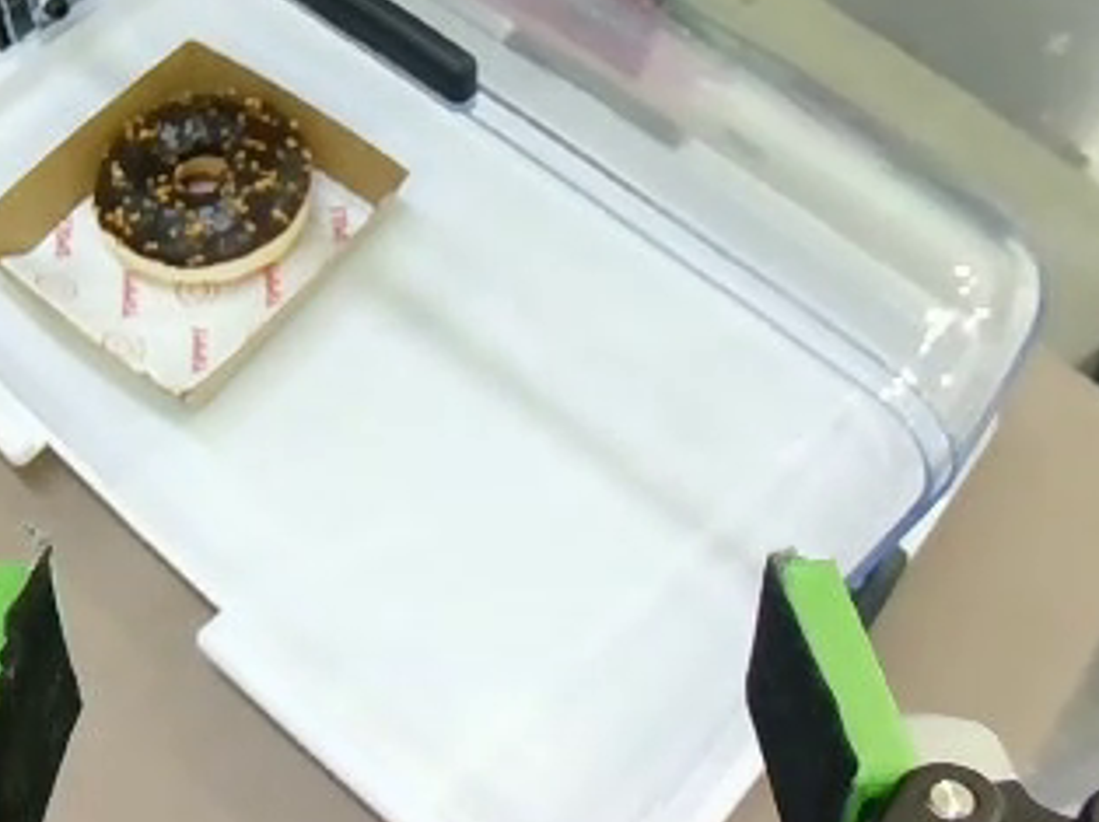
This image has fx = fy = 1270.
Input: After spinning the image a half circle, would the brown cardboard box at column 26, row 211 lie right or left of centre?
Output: Right.
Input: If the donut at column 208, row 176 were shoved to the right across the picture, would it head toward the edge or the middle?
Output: The middle.
